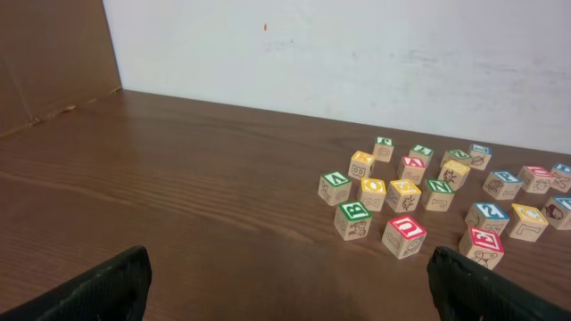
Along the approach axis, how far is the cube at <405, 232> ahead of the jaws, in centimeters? It's 16.6 centimeters.
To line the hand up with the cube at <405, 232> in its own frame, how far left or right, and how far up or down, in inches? You'd move 4.8 inches to the right and 5.0 inches down.
